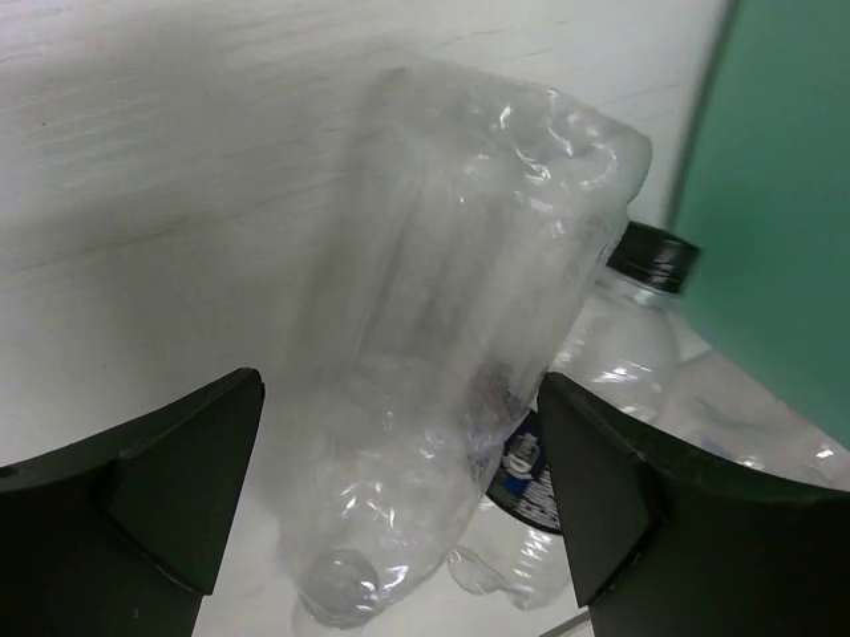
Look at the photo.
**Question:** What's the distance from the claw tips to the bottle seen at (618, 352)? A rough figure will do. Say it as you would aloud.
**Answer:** eight centimetres

